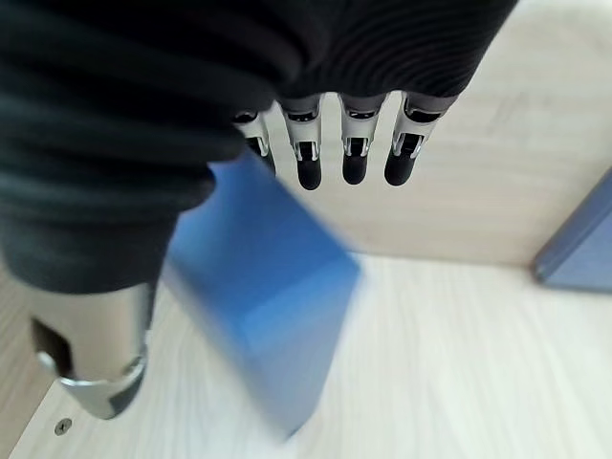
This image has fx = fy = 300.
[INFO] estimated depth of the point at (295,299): 76 mm
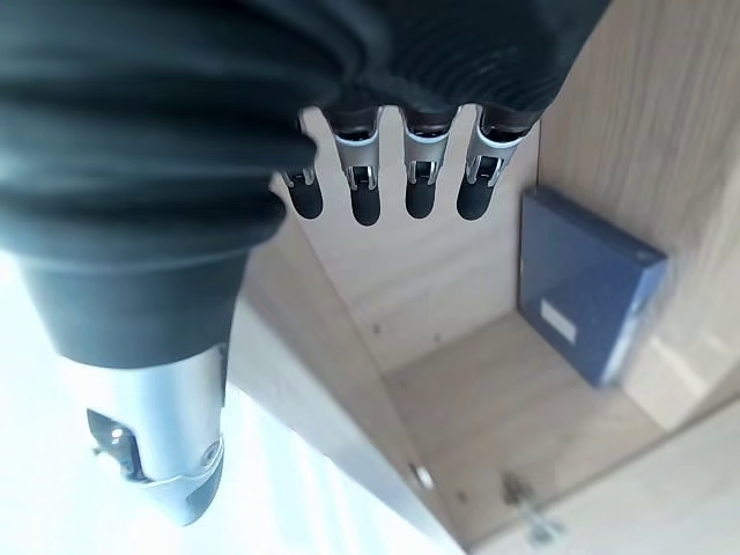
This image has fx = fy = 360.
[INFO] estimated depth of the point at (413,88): 74 mm
